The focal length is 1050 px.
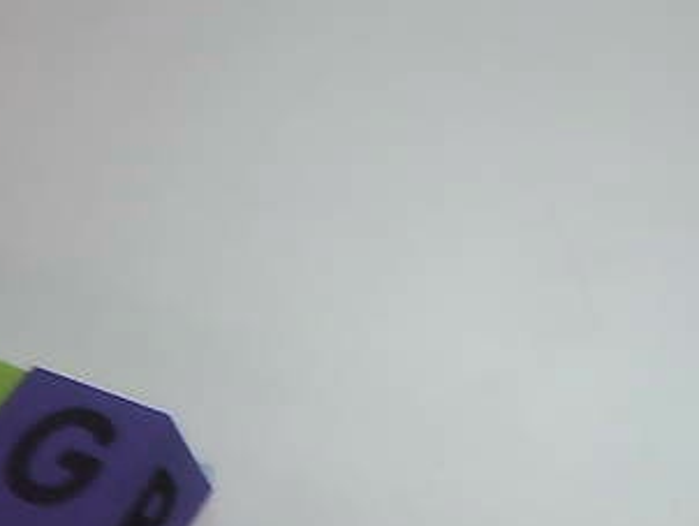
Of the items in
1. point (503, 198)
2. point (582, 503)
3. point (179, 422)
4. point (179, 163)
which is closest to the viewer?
point (582, 503)

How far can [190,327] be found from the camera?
40.2 cm

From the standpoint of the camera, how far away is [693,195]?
40.4 cm

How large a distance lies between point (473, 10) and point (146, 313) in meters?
0.211

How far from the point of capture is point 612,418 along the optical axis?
0.349 metres

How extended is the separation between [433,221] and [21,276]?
0.164 metres

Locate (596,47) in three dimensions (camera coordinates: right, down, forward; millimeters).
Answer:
(110, -97, 466)

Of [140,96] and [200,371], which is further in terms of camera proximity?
[140,96]

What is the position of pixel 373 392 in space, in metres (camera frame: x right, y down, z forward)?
(0.009, 0.046, 0.370)

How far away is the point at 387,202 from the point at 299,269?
0.152ft

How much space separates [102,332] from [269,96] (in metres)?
0.135

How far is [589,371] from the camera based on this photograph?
361 mm

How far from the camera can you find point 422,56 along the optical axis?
0.480m

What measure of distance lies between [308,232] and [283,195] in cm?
2.4

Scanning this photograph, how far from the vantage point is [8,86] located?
1.662 ft

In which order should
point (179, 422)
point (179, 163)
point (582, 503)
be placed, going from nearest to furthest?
point (582, 503) → point (179, 422) → point (179, 163)

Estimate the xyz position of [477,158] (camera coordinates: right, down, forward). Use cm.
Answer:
(5.3, -4.3, 43.4)

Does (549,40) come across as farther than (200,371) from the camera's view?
Yes

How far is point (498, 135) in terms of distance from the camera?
440 mm

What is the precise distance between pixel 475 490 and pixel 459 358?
0.172 ft

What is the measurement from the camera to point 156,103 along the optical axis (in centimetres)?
48.5

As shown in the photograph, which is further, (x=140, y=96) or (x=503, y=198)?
(x=140, y=96)

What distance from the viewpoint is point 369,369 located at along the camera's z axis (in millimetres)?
377
